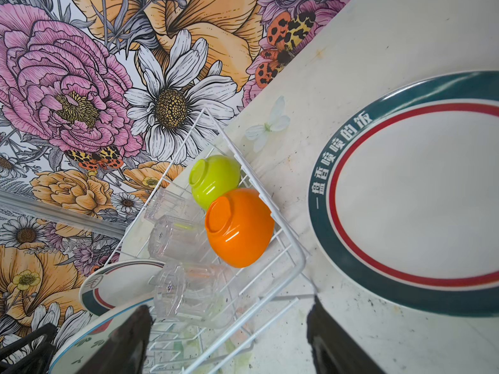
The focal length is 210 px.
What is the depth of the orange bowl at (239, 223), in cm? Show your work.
True size ~ 9.6 cm
Opposite edges: (219, 197), (260, 256)
Apparent size = sqrt((260 - 219)**2 + (256 - 197)**2) = 72 px
Depth = focal length * true size / apparent size = 210 * 9.6 / 72 = 28.0 cm
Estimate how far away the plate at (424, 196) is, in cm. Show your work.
True size ~ 19.5 cm
Opposite edges: (423, 81), (423, 310)
Apparent size = 310 - 81 = 229 px
Depth = focal length * true size / apparent size = 210 * 19.5 / 229 = 17.9 cm
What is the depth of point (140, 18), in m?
0.388
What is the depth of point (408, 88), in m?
0.215
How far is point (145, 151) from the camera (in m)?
0.630
